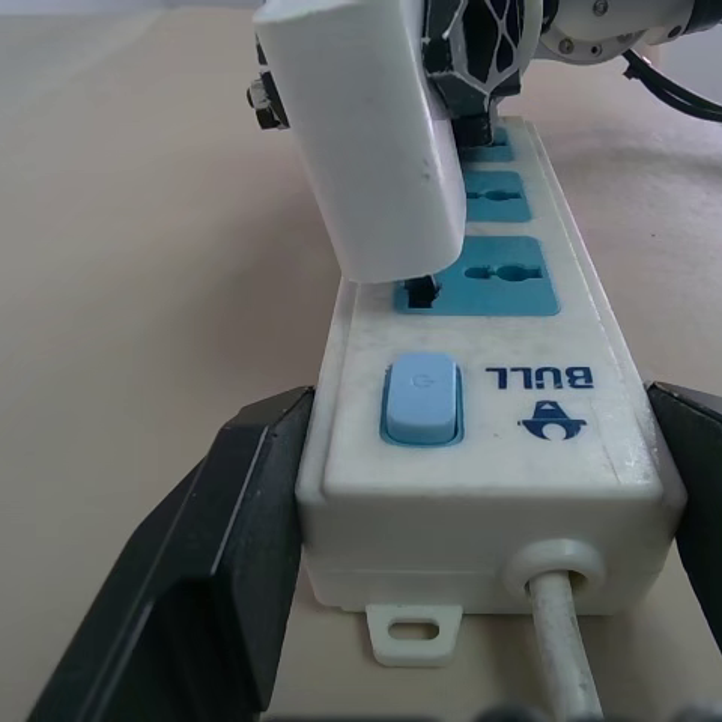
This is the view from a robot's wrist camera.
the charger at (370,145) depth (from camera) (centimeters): 9
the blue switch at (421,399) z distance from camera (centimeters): 9
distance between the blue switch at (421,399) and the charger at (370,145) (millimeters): 41
